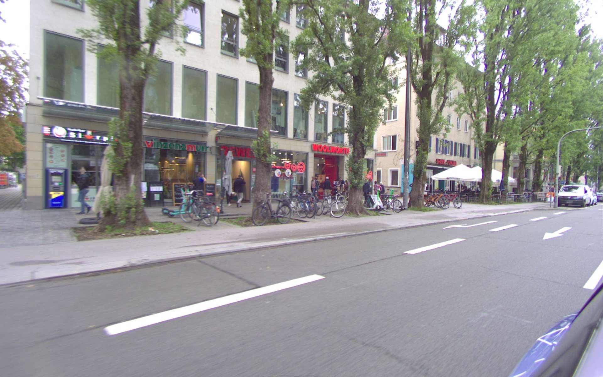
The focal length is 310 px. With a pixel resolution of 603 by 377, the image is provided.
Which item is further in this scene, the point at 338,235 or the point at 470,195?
the point at 470,195

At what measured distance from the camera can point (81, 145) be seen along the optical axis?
1395 centimetres

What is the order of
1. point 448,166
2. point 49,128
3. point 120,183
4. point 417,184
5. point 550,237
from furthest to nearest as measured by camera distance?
point 448,166 > point 417,184 > point 49,128 > point 550,237 > point 120,183

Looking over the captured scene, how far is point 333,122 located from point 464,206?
11.4 metres

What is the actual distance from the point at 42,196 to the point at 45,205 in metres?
0.39

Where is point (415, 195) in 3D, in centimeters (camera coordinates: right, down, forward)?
(736, 61, 1937)

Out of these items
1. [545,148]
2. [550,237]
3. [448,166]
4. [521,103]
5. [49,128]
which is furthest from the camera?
[545,148]

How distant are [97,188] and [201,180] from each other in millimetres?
5291

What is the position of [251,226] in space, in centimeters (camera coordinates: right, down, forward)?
(-149, 131, 1016)

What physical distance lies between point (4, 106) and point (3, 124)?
5.84 feet

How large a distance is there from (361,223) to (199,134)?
34.0 ft

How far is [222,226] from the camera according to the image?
32.9 ft

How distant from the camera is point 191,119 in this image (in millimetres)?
15579

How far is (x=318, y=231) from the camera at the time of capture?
9747 mm

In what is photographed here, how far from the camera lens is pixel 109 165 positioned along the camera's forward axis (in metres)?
8.91

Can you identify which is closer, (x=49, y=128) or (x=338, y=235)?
(x=338, y=235)

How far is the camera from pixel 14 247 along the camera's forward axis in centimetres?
652

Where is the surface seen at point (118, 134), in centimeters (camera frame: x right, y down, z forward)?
(-504, -137, 879)

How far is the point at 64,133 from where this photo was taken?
43.8 feet

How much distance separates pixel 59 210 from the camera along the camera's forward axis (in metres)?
12.6

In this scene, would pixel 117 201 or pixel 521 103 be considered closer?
pixel 117 201

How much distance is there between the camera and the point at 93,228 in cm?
868

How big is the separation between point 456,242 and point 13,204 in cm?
1889
